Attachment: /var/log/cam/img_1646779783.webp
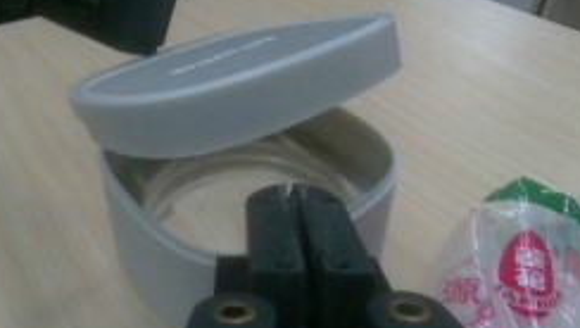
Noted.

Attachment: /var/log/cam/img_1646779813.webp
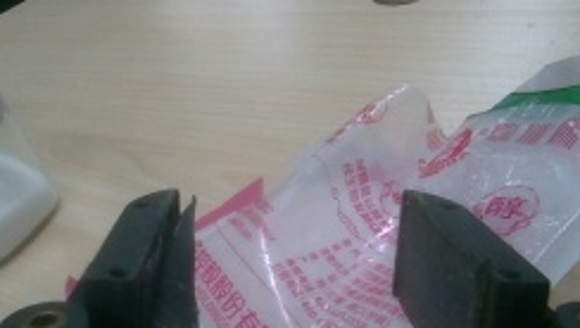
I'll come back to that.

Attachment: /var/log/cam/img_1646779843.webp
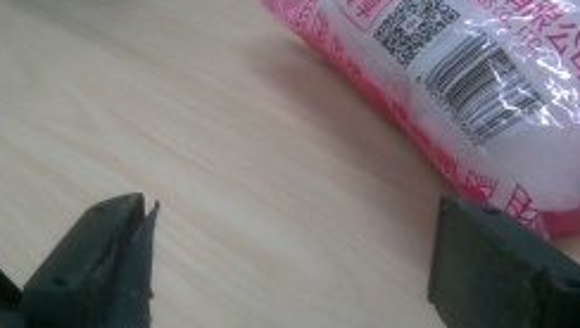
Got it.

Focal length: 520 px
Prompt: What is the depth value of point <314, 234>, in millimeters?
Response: The camera is separated from point <314, 234> by 171 mm.

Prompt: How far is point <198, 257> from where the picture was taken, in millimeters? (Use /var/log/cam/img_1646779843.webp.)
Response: The range from the camera to point <198, 257> is 168 mm.

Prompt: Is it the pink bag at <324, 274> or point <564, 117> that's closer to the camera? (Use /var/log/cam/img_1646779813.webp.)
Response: The nearer to the camera, of the pink bag at <324, 274> and point <564, 117>, is the pink bag at <324, 274>.

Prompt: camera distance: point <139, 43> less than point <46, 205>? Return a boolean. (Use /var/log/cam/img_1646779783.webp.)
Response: True

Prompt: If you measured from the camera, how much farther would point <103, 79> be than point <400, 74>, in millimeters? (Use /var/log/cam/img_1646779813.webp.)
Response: Point <103, 79> is farther from the camera than point <400, 74> by 86 mm.

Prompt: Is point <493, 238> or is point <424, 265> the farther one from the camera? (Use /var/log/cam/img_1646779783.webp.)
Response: When point <493, 238> and point <424, 265> are compared by camera distance, the farther is point <424, 265>.

